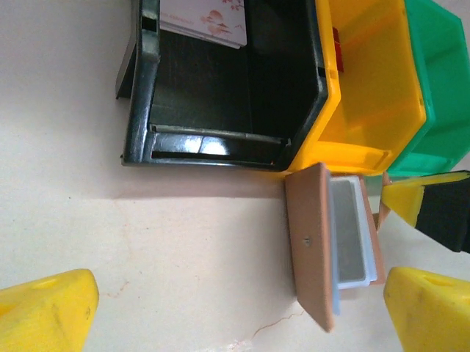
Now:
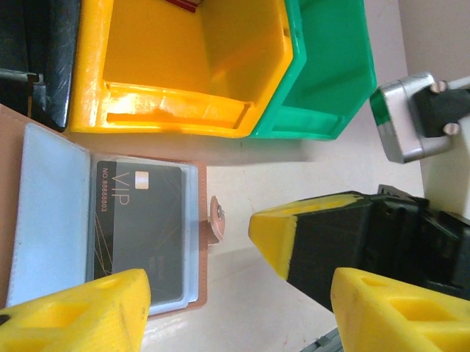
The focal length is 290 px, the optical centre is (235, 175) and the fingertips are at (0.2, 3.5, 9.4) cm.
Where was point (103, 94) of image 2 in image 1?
[312, 149]
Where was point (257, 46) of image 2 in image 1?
[394, 110]
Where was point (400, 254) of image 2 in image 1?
out of view
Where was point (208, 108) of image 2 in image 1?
[361, 156]
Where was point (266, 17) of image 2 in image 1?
[403, 90]
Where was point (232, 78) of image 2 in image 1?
[369, 132]
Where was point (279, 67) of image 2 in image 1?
[414, 126]
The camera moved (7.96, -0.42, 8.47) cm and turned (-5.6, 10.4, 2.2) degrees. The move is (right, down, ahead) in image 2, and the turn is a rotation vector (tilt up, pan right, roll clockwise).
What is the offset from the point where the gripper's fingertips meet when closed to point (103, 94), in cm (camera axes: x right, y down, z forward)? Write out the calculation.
Same point in image 1: (312, 149)
Lens distortion: small
With the camera's turn undone = (312, 149) rotated by (5.6, -10.4, -2.2) degrees = (257, 119)
Disparity in x = 257 - 103 = 154 px
Pixels from centre = 257 - 235 = 22 px
Depth = (focal length * move right - pixels from centre * move ahead) / disparity = (290 * 7.96 - 22 * 8.47) / 154 = (2308.4 - 186.34) / 154 = 2122.06 / 154 = 13.8 cm
Right of the camera = (x - centre x) * depth / focal length = (103 - 235) * 13.8 / 290 = -6.3 cm
Down from the camera = (y - centre y) * depth / focal length = (94 - 175) * 13.8 / 290 = -3.9 cm
Offset = (right, down, depth) - fingertips = (-6.3, -3.9, 13.8) - (0.2, 3.5, 9.4) = (-6.5, -7.4, 4.4) cm
Between the fingers? no
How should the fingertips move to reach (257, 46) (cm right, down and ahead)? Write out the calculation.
Same point in image 1: (394, 110)
Lens distortion: small
With the camera's turn undone = (394, 110) rotated by (5.6, -10.4, -2.2) degrees = (331, 81)
Disparity in x = 331 - 257 = 74 px
Pixels from centre = 331 - 235 = 96 px
Depth = (focal length * move right - pixels from centre * move ahead) / disparity = (290 * 7.96 - 96 * 8.47) / 74 = (2308.4 - 813.12) / 74 = 1495.28 / 74 = 20.2 cm
Right of the camera = (x - centre x) * depth / focal length = (257 - 235) * 20.2 / 290 = 1.5 cm
Down from the camera = (y - centre y) * depth / focal length = (46 - 175) * 20.2 / 290 = -9.0 cm
Offset = (right, down, depth) - fingertips = (1.5, -9.0, 20.2) - (0.2, 3.5, 9.4) = (1.3, -12.5, 10.8) cm
Between the fingers? no
